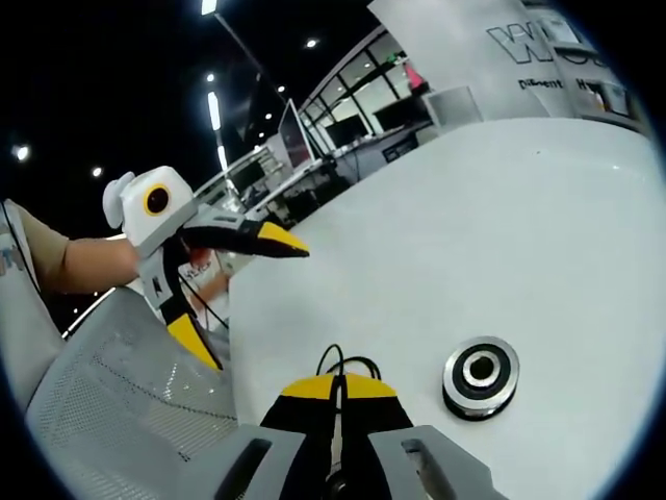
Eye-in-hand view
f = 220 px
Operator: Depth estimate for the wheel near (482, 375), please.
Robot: 7.8 cm
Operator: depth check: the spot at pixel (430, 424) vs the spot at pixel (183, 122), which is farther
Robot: the spot at pixel (183, 122)
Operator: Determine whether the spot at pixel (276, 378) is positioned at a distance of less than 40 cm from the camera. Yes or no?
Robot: yes
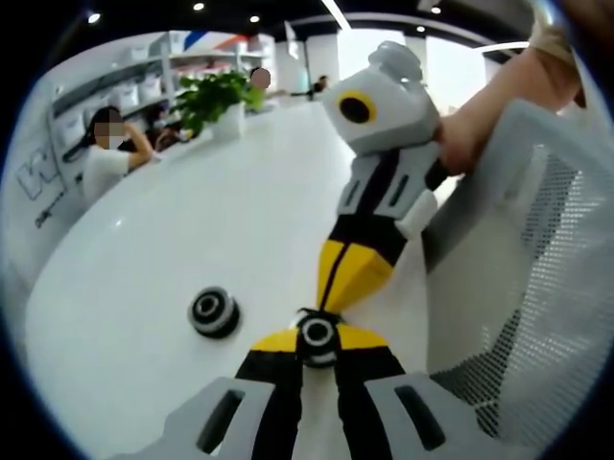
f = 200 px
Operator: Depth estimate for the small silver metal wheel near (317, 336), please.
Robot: 12.2 cm
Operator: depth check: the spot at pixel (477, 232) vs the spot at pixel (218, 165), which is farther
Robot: the spot at pixel (218, 165)
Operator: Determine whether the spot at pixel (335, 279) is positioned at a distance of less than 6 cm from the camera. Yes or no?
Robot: no
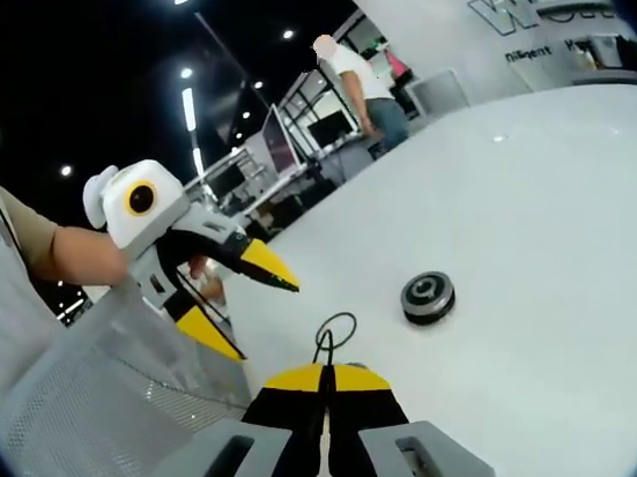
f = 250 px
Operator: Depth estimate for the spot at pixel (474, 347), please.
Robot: 12.0 cm
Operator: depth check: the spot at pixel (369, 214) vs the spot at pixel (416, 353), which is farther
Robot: the spot at pixel (369, 214)
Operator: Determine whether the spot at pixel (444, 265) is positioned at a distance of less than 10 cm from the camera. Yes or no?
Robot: no
